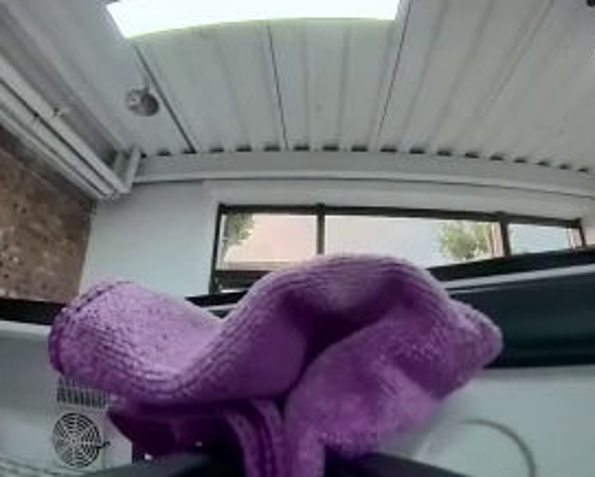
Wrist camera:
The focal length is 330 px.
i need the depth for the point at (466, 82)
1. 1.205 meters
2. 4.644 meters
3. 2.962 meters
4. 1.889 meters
4.
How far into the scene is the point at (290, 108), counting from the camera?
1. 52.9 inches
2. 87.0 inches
2.
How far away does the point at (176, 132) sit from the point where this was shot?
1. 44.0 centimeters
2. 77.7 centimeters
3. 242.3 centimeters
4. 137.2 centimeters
3.
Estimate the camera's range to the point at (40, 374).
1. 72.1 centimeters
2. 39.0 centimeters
2.
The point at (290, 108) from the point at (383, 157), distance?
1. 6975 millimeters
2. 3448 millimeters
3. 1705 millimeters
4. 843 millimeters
4.
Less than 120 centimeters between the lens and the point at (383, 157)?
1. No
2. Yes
1.
